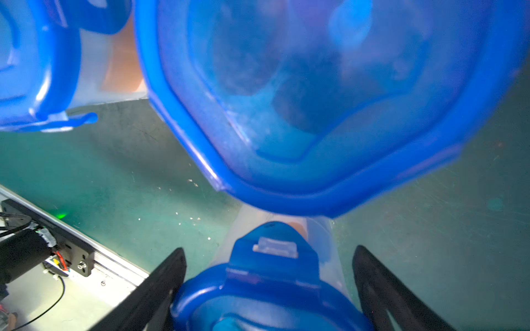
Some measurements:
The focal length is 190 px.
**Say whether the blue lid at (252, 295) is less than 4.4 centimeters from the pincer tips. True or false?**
True.

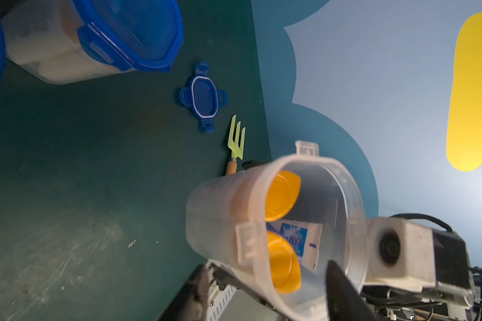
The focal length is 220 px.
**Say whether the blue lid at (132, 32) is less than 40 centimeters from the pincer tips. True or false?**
True.

